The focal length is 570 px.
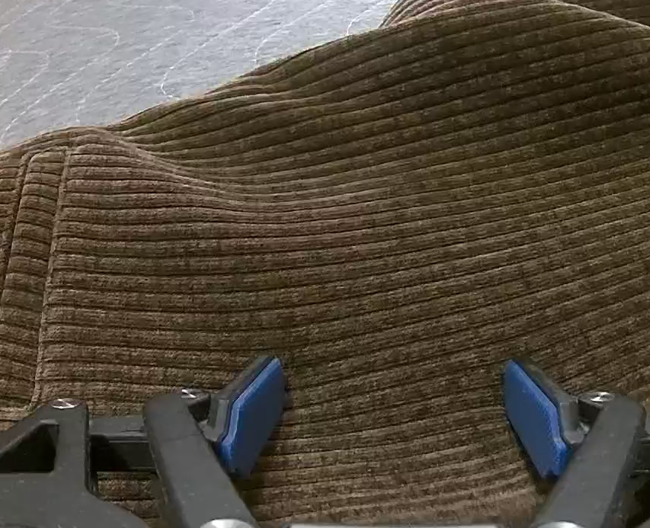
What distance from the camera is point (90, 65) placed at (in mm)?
342

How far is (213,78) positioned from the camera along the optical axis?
0.308 meters

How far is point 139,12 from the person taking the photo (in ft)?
1.234

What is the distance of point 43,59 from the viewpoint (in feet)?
1.184

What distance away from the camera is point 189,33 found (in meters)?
0.344

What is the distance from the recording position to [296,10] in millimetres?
342

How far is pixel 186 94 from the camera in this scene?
30.2 cm

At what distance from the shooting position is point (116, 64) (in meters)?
0.337
